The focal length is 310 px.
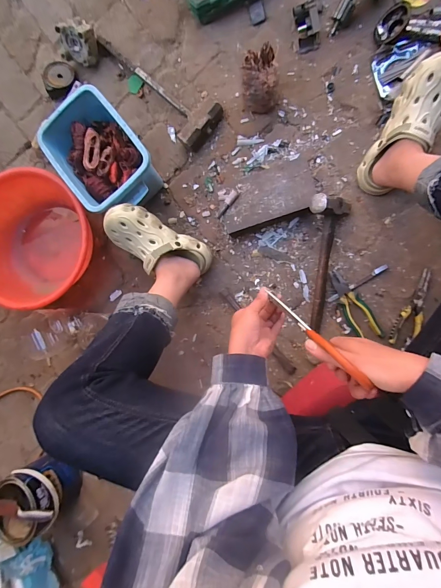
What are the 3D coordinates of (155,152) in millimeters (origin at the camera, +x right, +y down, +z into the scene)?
(-176, -384, 833)

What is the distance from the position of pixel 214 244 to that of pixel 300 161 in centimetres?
28.2

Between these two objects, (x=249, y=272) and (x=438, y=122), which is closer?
(x=438, y=122)

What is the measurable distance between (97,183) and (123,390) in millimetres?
523

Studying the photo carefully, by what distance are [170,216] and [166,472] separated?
2.038ft

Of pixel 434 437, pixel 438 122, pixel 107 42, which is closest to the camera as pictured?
pixel 434 437

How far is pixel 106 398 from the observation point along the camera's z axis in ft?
1.408

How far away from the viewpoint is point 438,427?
308mm

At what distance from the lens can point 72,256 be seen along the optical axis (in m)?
0.900

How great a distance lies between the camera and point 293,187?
2.313 ft

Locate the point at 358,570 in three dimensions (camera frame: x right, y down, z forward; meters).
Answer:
(0.097, 0.195, 0.217)

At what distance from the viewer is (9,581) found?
82.5 centimetres

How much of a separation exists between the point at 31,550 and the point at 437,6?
168.3 cm

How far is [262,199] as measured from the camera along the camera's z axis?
72.0 cm

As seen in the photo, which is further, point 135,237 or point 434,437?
point 135,237

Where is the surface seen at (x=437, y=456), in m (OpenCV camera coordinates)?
(0.216, 0.163, 0.307)

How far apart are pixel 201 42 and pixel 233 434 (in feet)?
3.026

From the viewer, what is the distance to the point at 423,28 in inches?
25.91

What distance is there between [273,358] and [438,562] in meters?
0.580

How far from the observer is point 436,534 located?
28.3cm

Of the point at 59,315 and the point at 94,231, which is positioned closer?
the point at 59,315

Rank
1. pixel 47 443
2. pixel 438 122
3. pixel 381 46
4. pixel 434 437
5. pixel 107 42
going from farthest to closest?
1. pixel 107 42
2. pixel 381 46
3. pixel 438 122
4. pixel 47 443
5. pixel 434 437

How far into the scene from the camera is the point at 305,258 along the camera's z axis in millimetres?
760
